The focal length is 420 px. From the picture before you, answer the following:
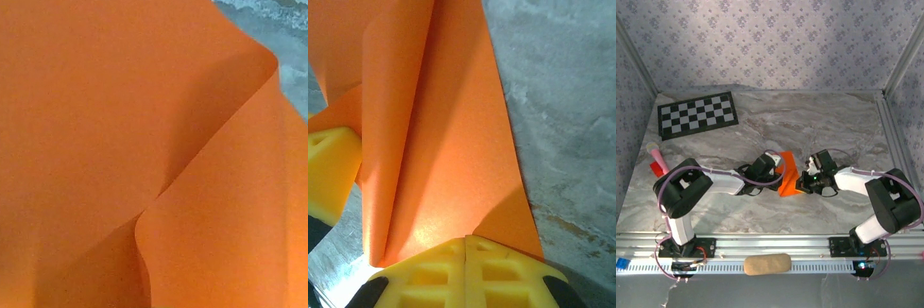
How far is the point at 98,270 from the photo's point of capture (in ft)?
0.302

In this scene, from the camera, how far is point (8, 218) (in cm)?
8.7

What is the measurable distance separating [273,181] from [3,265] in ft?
0.239

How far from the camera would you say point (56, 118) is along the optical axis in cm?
9.6

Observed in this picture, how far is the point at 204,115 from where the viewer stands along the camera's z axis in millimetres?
113

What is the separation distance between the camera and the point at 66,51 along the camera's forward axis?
10.0 centimetres

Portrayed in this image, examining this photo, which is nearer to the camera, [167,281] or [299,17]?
[167,281]

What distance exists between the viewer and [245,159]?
0.372 ft

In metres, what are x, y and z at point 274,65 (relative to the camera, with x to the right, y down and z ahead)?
(0.036, -0.026, 0.127)

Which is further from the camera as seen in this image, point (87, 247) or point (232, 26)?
point (232, 26)

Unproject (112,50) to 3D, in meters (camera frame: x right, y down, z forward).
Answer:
(-0.011, -0.026, 0.106)

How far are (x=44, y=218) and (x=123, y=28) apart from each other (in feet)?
0.172

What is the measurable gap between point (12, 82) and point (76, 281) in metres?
0.046

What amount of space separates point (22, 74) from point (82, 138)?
0.020 m

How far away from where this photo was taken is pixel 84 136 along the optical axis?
0.098 metres

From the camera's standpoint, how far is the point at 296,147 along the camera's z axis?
12.3 centimetres

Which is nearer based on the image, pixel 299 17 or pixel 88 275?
pixel 88 275

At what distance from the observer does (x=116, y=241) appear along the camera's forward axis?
95 millimetres

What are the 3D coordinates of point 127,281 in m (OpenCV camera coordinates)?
(-0.006, 0.029, 0.094)

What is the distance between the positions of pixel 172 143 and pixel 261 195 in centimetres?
2.8

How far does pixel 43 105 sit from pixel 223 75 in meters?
0.052
